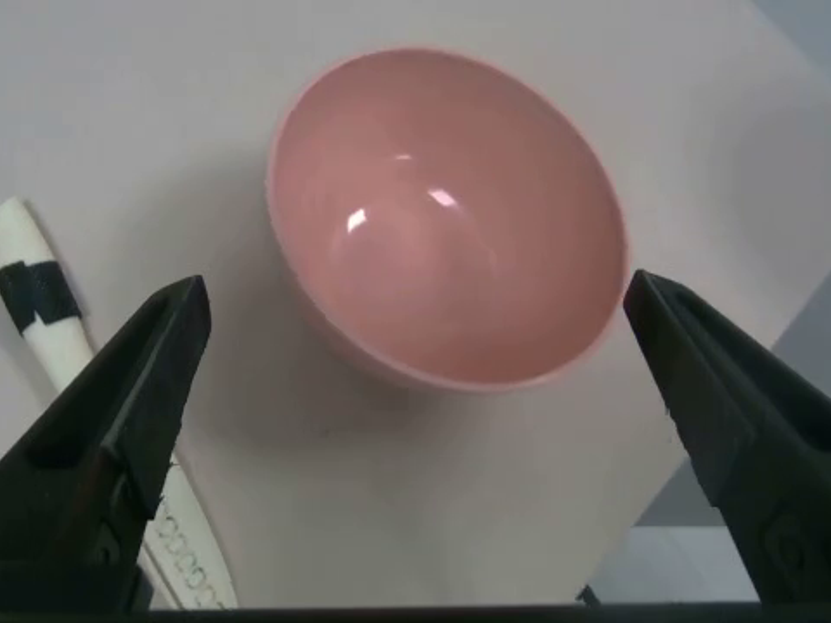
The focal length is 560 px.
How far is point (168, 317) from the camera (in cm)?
10.5
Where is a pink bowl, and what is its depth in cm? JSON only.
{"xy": [444, 210], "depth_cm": 27.8}
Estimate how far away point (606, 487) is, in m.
0.270
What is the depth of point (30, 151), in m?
0.245
